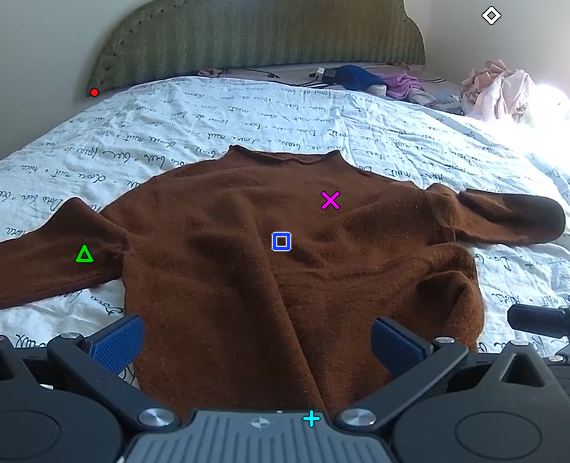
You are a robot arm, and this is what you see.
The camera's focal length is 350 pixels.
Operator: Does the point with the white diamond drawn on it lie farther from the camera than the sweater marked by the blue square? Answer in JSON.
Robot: {"result": true}
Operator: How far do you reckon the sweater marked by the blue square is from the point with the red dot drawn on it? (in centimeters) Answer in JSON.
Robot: {"result_cm": 100.7}
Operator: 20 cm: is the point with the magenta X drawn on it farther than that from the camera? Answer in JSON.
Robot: {"result": true}
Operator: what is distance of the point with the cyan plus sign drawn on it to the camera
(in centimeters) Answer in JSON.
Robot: {"result_cm": 6.1}
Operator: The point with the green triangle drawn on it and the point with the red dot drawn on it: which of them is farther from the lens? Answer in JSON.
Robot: {"result": "point with the red dot drawn on it"}
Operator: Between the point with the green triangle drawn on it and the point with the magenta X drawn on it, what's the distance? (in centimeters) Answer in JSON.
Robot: {"result_cm": 29.6}
